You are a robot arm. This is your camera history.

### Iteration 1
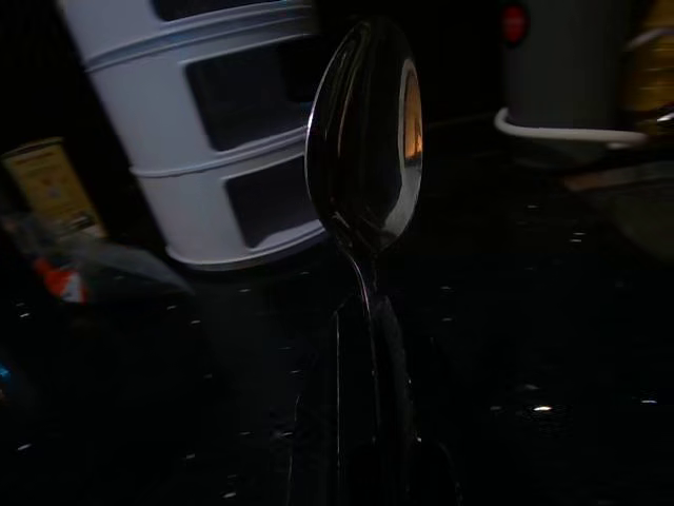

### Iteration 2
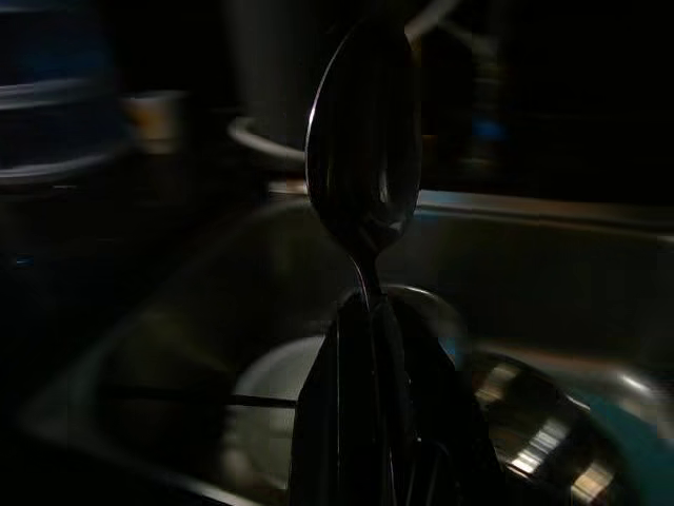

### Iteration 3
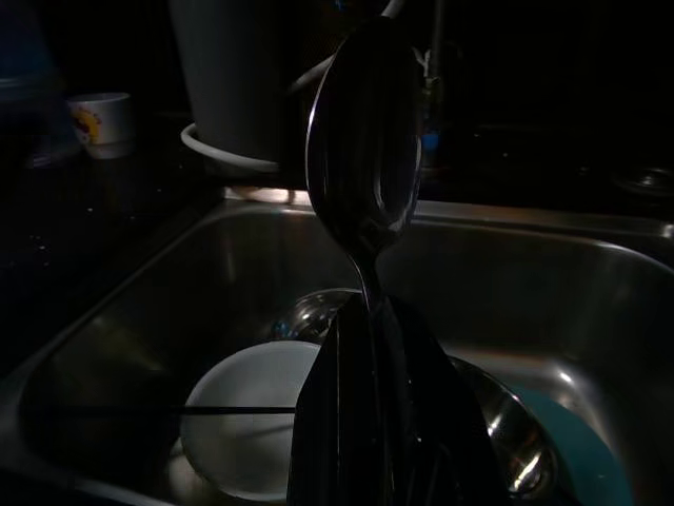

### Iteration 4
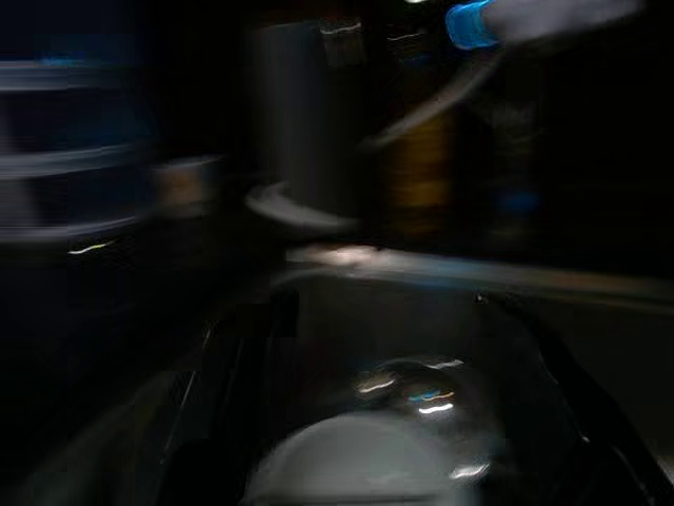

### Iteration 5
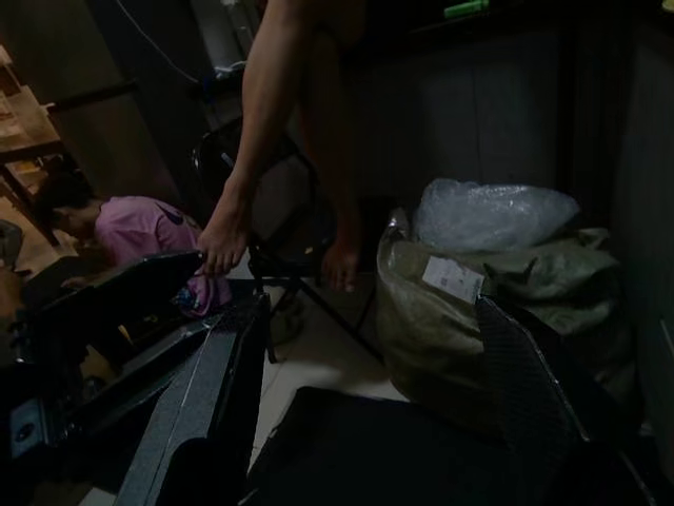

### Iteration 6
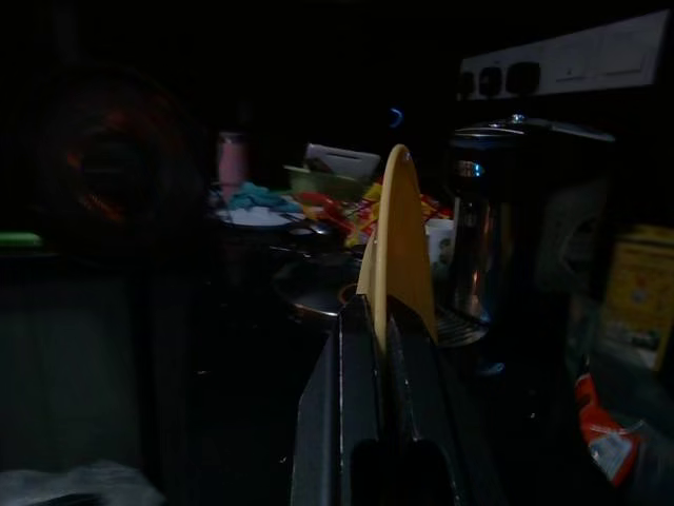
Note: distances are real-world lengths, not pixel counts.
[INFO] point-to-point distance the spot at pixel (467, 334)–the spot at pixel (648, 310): 0.194 m
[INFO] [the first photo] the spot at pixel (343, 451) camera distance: 0.062 m
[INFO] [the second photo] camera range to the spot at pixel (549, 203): 0.447 m
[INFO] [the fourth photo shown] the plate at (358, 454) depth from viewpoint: 0.346 m
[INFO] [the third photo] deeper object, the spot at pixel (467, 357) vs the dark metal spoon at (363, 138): the spot at pixel (467, 357)
